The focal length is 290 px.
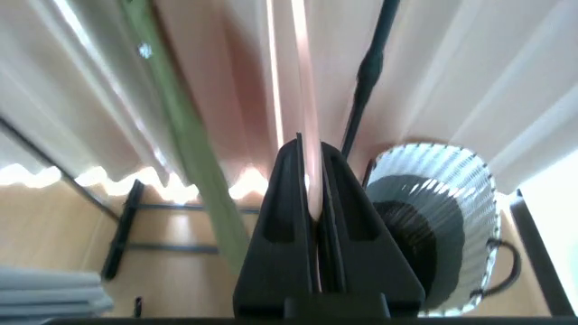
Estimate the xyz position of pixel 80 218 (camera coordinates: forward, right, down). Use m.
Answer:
(1.064, -0.748, 0.203)

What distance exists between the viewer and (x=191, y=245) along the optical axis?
1.045m

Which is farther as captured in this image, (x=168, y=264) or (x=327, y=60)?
(x=168, y=264)

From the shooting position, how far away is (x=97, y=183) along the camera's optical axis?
1123 millimetres

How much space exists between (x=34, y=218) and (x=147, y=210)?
15.54 inches

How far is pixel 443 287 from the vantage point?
0.875 metres

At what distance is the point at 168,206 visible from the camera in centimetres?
110.8

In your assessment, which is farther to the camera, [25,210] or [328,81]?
[25,210]

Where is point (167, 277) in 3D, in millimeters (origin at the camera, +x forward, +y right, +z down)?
(997, -406, 388)

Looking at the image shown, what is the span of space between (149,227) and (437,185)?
0.986 m

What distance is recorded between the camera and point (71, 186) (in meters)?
1.046

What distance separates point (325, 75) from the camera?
0.737 m

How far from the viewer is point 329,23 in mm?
619

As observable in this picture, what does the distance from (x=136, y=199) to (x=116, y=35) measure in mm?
676

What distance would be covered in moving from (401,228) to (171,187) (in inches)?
34.16

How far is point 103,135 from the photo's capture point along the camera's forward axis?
853 millimetres

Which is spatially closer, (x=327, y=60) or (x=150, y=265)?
(x=327, y=60)

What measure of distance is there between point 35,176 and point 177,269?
0.625 metres

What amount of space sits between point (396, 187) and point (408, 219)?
0.404 ft

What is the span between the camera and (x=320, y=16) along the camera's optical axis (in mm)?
606

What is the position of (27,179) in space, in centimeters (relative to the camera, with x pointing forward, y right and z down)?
(106.1, -94.0, 5.9)
